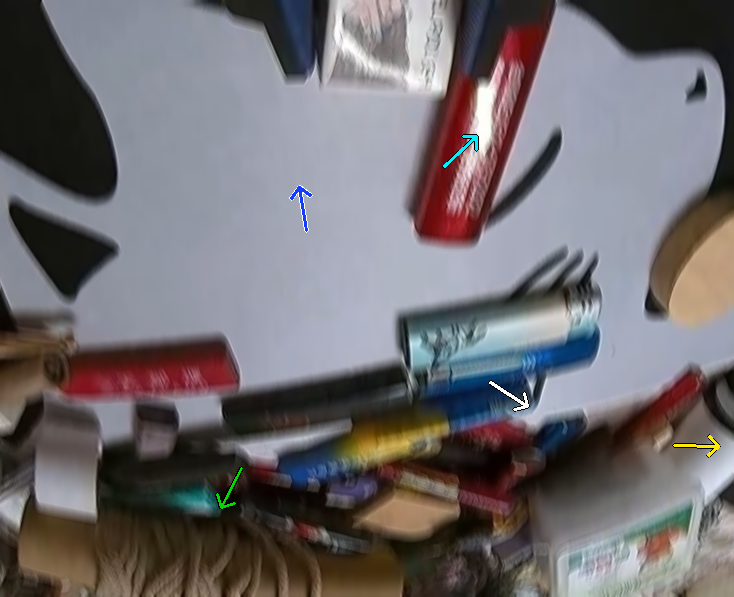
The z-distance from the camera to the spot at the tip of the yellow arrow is 0.274 meters.
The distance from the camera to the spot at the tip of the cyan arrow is 0.134 meters.
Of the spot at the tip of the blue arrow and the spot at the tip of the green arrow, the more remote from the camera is the spot at the tip of the green arrow.
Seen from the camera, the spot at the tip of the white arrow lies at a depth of 0.218 meters.
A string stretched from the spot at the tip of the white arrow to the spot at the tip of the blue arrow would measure 0.139 meters.
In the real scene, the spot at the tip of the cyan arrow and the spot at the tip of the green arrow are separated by 0.214 meters, point to point.
